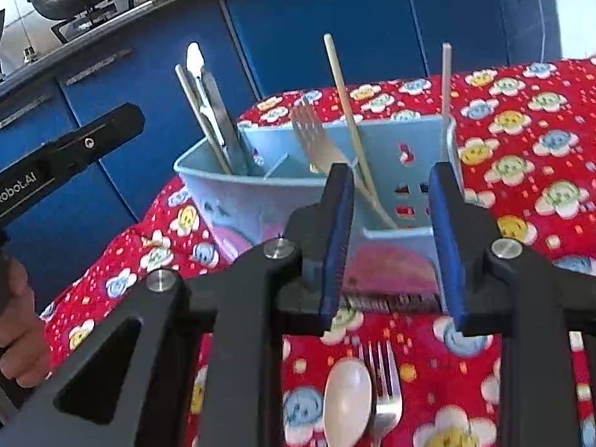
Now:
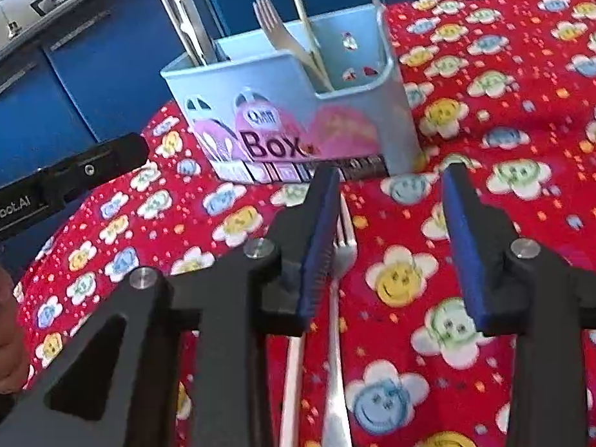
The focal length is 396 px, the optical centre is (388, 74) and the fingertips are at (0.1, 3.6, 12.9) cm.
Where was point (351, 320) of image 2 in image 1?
out of view
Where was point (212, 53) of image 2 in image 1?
[237, 142]
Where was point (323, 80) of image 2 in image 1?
[371, 199]
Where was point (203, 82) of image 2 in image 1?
[224, 189]
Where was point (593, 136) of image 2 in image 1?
out of view
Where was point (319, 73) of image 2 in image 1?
[367, 192]
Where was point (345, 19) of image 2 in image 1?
[401, 129]
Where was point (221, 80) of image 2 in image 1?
[246, 193]
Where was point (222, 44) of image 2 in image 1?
[249, 133]
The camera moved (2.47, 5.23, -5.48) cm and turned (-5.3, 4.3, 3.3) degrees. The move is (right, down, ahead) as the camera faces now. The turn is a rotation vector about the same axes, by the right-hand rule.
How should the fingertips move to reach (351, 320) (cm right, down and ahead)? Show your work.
Match in image 1: out of view, so can't triangulate
Depth by eye ≈ 18.3 cm
Right of the camera ≈ -2.0 cm
Down from the camera ≈ 13.3 cm
Offset = (right, down, depth) − fingertips = (-2.0, 13.3, 18.3) − (0.1, 3.6, 12.9) = (-2.1, 9.7, 5.4) cm
Between the fingers? no
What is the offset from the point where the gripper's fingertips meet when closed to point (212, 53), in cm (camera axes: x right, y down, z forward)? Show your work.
Match in image 1: (237, 142)
Lens distortion: too large to triangulate
Depth by eye ≈ 33.2 cm
Right of the camera ≈ -15.8 cm
Down from the camera ≈ -1.9 cm
Offset = (right, down, depth) − fingertips = (-15.8, -1.9, 33.2) − (0.1, 3.6, 12.9) = (-15.9, -5.5, 20.3) cm
Between the fingers? no
